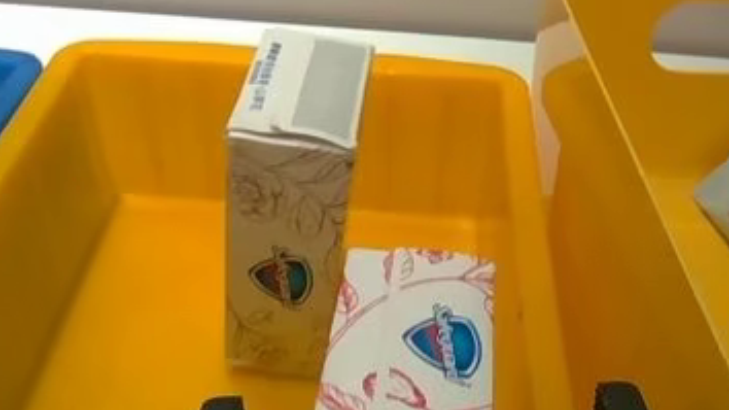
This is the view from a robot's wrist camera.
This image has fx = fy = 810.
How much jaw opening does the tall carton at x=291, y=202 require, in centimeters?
Something like 3.3 centimeters.
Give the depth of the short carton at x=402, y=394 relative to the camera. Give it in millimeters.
About 149 millimeters.
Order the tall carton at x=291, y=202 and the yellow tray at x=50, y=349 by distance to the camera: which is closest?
Going with the tall carton.
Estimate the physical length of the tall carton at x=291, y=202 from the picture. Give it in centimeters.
close to 11.2 centimeters
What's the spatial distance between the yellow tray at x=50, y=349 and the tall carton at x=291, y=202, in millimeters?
My estimate is 119 millimeters.
